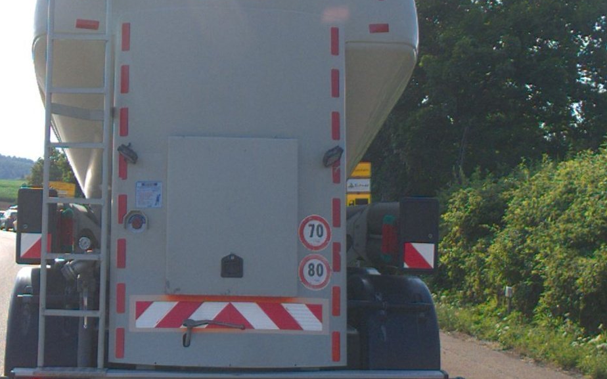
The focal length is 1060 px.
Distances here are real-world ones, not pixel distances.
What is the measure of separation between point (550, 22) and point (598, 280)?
14165 millimetres

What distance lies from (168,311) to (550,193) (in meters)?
10.5

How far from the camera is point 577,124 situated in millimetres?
30317

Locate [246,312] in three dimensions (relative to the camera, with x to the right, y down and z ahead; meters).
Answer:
(-0.32, 0.64, 5.82)

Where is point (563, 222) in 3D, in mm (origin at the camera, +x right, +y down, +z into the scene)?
(3354, 421, 14265)

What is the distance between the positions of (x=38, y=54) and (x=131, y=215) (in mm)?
999

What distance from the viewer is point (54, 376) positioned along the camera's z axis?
577 centimetres

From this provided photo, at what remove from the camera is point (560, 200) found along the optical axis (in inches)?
589

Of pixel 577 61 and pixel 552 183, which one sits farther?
pixel 577 61

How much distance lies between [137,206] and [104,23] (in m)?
1.15

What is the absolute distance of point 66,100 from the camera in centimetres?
652

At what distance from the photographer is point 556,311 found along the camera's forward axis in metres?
13.5

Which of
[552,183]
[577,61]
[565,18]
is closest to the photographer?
[552,183]

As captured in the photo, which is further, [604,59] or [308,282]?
[604,59]

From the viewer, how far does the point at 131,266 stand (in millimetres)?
5935

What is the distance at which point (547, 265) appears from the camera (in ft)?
48.5

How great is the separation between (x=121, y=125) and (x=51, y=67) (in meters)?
1.01

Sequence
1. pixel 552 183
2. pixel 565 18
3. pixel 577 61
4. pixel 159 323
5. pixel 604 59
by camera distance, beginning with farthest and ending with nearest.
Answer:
pixel 577 61 > pixel 604 59 > pixel 565 18 > pixel 552 183 > pixel 159 323

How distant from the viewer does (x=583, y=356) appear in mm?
11308

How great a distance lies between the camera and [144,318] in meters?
5.80

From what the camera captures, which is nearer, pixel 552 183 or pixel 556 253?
pixel 556 253

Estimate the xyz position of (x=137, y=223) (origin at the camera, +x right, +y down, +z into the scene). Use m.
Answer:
(-0.93, 0.18, 5.90)

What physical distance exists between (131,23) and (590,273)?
25.0 ft
